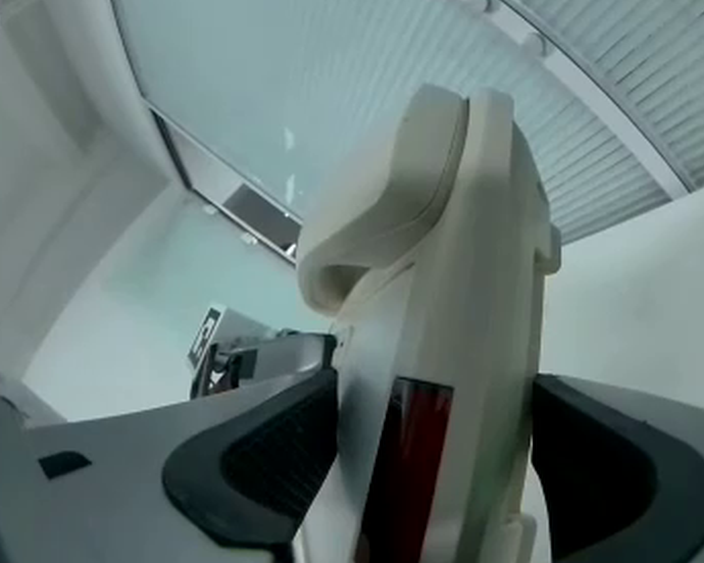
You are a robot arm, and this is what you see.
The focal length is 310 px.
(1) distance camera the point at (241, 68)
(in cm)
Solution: 65.4 cm
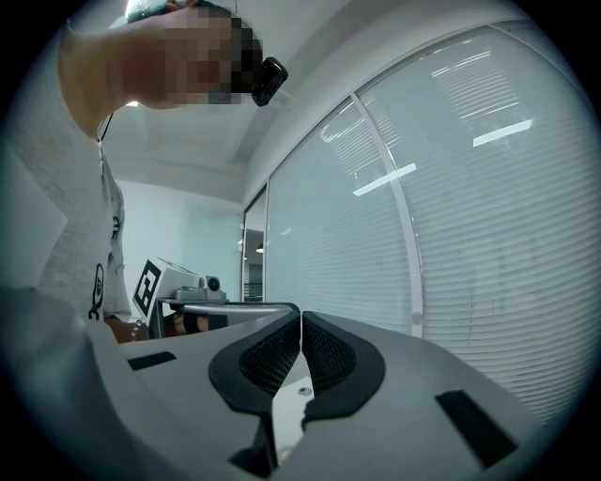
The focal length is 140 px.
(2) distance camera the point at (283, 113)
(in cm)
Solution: 137.8 cm
